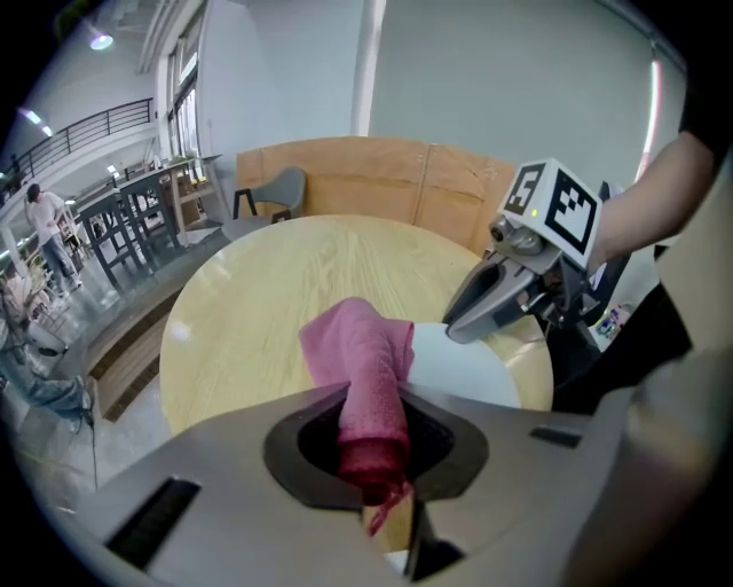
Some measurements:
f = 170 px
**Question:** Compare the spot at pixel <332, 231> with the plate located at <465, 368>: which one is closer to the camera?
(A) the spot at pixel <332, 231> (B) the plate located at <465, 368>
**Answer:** (B) the plate located at <465, 368>

